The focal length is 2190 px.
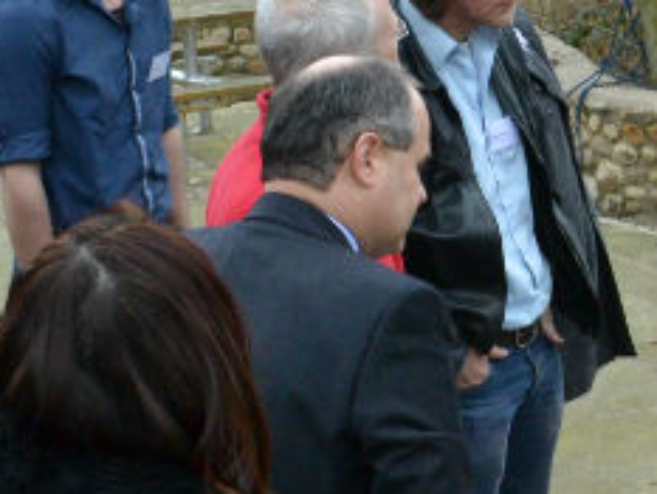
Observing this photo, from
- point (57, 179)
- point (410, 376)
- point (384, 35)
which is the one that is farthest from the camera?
point (57, 179)

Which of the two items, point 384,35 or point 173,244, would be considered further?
point 384,35

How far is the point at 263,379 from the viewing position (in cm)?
230

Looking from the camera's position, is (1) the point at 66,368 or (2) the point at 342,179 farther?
(2) the point at 342,179

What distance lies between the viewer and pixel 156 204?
165 inches

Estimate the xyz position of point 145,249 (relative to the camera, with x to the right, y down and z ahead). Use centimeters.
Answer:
(-16, 0, 192)

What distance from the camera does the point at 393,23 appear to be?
10.4 ft

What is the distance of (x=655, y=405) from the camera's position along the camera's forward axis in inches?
236

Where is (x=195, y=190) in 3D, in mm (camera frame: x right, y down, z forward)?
(-505, -218, 8616)

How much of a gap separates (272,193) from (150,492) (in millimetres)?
666

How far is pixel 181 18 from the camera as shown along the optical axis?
929 cm

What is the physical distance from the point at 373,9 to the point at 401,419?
985 mm

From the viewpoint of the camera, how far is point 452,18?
11.2 feet

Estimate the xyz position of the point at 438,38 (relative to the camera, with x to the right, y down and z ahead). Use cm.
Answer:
(17, -32, 341)

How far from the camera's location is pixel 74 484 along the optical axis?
72.7 inches

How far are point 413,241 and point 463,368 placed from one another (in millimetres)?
209

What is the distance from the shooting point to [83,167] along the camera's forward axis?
13.1 ft

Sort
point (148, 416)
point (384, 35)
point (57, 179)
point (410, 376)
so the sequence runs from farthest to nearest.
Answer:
point (57, 179)
point (384, 35)
point (410, 376)
point (148, 416)

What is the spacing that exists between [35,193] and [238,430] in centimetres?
212

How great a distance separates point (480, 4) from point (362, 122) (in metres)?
0.96

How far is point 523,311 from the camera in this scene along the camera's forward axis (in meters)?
3.43

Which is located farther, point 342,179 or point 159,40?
point 159,40

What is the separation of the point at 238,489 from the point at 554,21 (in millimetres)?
8837
